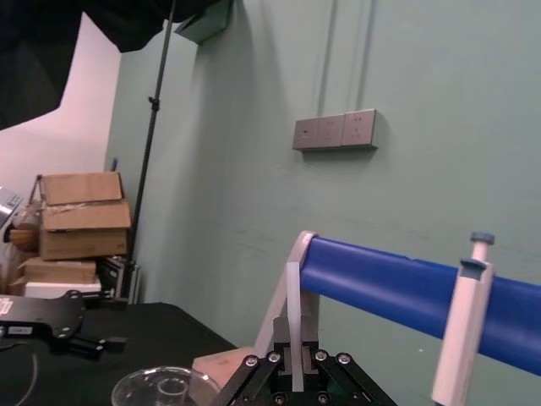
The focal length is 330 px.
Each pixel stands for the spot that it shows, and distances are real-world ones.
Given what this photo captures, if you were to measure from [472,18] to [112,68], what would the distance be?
2635 mm

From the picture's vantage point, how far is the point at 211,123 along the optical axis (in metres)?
1.437

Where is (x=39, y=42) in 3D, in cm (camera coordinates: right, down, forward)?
(-80.7, -57.0, 113.5)

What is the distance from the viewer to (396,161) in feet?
2.571

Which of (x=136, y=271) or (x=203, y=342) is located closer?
(x=203, y=342)

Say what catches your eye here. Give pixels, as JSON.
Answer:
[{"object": "stirring rod", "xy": [294, 313]}]

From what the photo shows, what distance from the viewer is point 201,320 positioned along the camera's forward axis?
130.6 centimetres

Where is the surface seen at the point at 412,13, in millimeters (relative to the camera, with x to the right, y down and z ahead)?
(337, -474, 799)

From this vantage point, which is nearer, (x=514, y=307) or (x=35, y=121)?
(x=514, y=307)

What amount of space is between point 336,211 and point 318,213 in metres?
0.064

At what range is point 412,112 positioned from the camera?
0.770 meters

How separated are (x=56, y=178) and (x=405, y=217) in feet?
5.592

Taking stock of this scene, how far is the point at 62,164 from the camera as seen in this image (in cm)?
243.0

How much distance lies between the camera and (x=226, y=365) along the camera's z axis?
0.497m

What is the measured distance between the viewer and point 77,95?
2.452 meters

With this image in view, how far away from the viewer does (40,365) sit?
50.9 centimetres

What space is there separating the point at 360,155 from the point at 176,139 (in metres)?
1.103
